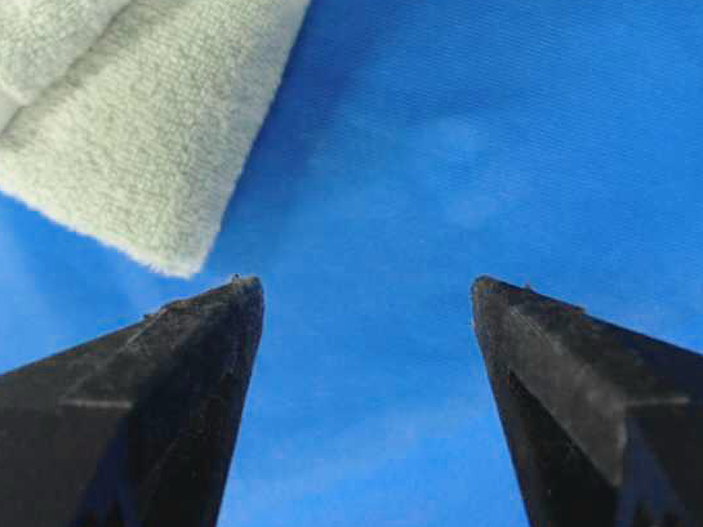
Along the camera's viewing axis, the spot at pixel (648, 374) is 9.9 cm out.
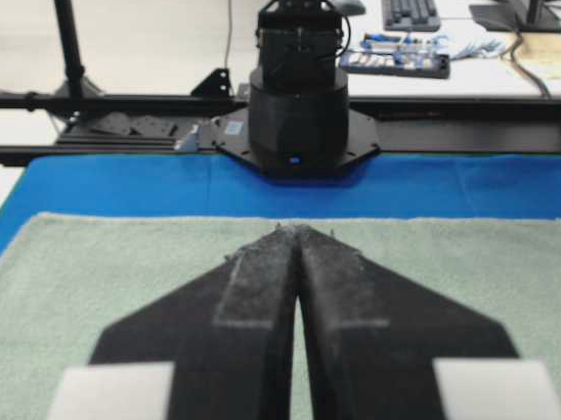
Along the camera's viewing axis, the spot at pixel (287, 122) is 69.3 cm out.
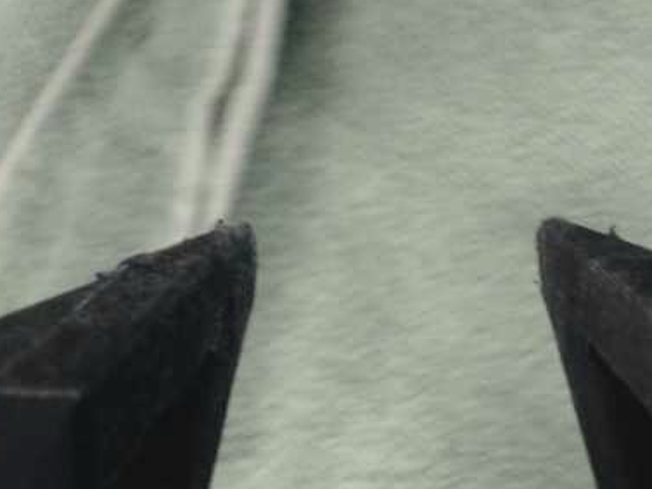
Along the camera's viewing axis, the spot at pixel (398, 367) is 25.3 cm out.
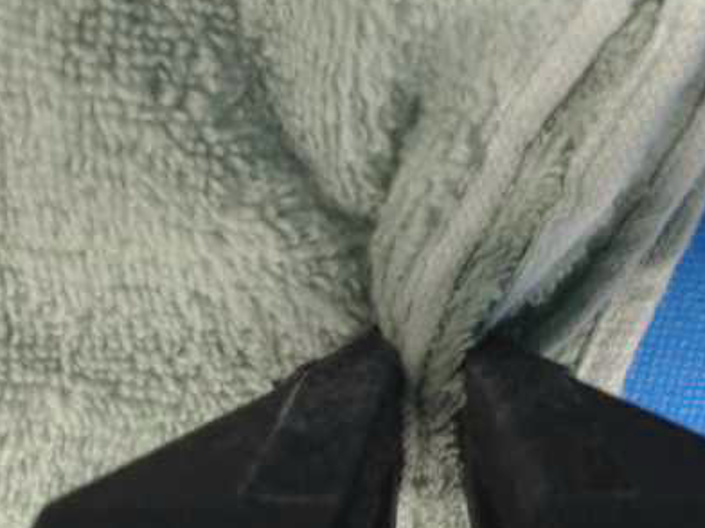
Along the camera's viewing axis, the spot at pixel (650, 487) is 9.5 cm out.
